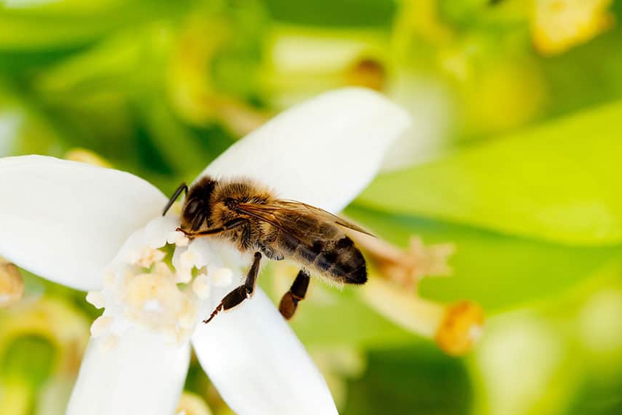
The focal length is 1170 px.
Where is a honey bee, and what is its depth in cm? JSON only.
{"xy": [271, 236], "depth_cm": 8.0}
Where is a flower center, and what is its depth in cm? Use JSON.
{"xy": [161, 282], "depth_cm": 7.8}
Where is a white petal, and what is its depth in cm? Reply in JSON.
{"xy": [49, 212], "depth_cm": 7.3}
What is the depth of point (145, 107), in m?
0.099
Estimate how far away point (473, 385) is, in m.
0.102
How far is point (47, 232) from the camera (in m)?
0.074
